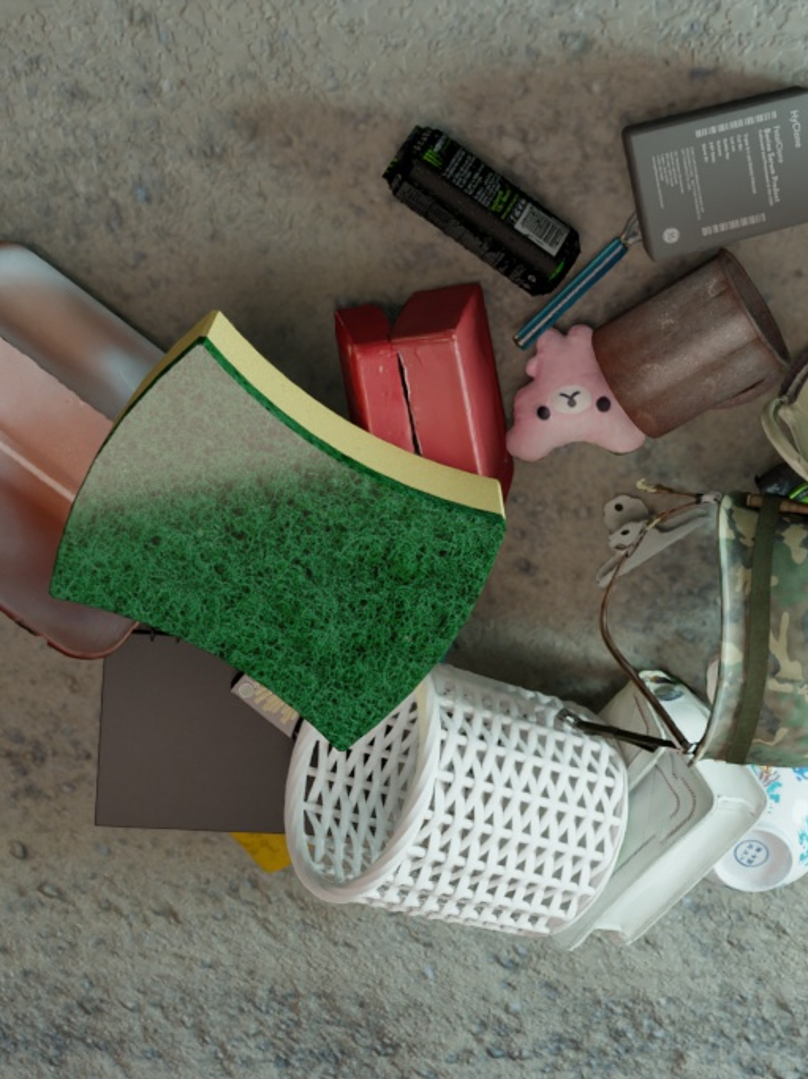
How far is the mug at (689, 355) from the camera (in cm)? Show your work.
Edge pixels: (617, 402), (770, 310)
Actual size parallel to the image plane ≈ 12.1 cm
Size in the image = √((770 - 617)² + (402 - 310)²) = 179 px
Focal length ≈ 1450 px
Distance = focal length × actual size / size in the image = 1450 × 12.1 / 179 = 98.0 cm
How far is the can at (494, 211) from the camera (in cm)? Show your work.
Edge pixels: (399, 150), (570, 272)
Actual size parallel to the image plane ≈ 14.0 cm
Size in the image = √((570 - 399)² + (272 - 150)²) = 210 px
Distance = focal length × actual size / size in the image = 1450 × 14.0 / 210 = 96.7 cm
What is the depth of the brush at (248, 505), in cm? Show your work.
Edge pixels: (107, 436), (450, 647)
Actual size parallel to the image plane ≈ 25.9 cm
Size in the image = √((450 - 107)² + (647 - 436)²) = 403 px
Distance = focal length × actual size / size in the image = 1450 × 25.9 / 403 = 93.2 cm
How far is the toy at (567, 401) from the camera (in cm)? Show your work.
Edge pixels: (506, 436), (646, 436)
Actual size parallel to the image plane ≈ 9.9 cm
Size in the image = 646 - 506 = 140 px
Distance = focal length × actual size / size in the image = 1450 × 9.9 / 140 = 102.5 cm
